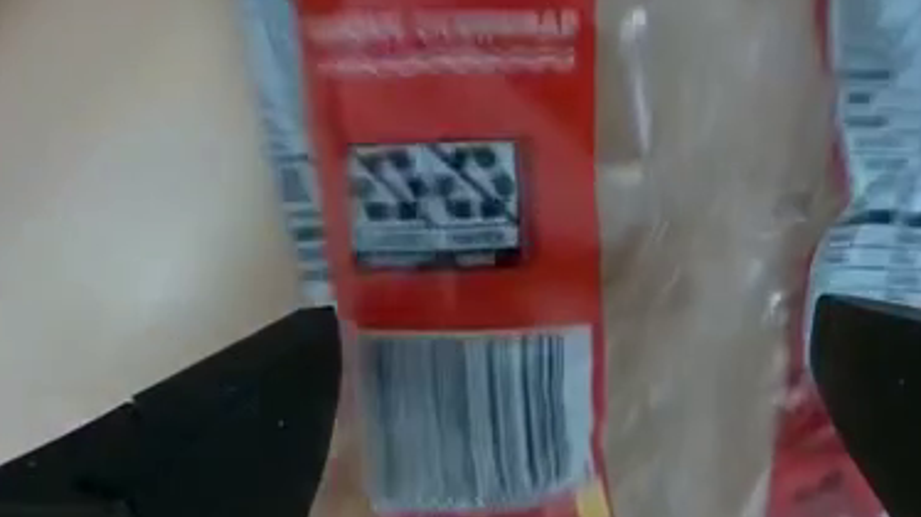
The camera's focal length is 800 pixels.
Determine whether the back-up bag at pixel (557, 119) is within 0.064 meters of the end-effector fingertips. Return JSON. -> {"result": true}
